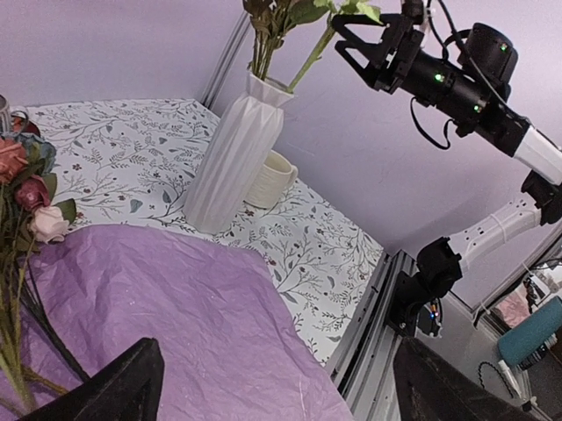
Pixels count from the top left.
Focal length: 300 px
In the real scene, the point at (372, 387) and the point at (277, 256) are separated by 10.1 inches, point to point.
In the real scene, the point at (258, 63) and the point at (391, 118) are separated by 17.6 inches, point to point.
In the real scene, the point at (378, 63) and the point at (381, 239) are separated by 22.7 inches, point to point.
